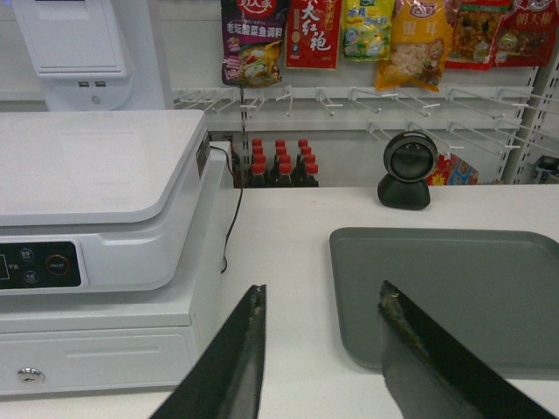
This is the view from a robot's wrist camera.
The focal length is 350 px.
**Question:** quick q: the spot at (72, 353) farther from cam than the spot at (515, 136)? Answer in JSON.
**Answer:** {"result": false}

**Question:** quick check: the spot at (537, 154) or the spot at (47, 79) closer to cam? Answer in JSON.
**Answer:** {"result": "spot at (47, 79)"}

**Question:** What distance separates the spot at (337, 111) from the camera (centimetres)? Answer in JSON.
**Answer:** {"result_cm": 107.7}

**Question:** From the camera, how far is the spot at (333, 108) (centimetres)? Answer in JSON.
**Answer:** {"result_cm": 107.3}

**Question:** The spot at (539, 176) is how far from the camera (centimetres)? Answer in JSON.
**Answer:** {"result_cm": 116.6}

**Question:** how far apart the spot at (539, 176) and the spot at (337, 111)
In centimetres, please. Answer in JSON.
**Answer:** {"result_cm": 71.4}

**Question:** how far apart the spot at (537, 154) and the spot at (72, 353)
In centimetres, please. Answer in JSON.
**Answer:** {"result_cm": 136.9}

